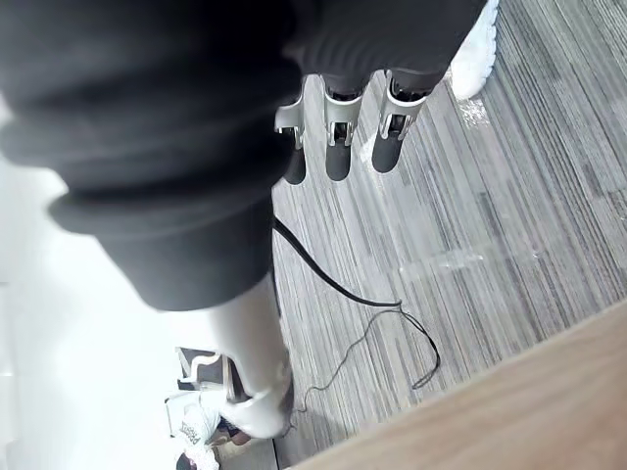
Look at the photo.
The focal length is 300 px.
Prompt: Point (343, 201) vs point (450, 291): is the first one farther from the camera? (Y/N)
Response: Y

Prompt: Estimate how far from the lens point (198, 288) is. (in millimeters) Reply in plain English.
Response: From the viewpoint of this photo, point (198, 288) is 65 millimetres away.

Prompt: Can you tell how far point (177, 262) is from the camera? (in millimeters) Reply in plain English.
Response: Point (177, 262) lies at roughly 61 millimetres from the camera.

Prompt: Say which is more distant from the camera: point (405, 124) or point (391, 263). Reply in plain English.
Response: Between point (391, 263) and point (405, 124), the one that lies farther from the camera is point (391, 263).

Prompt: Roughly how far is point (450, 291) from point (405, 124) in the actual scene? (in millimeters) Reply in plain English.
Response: Point (450, 291) and point (405, 124) are 820 millimetres apart.

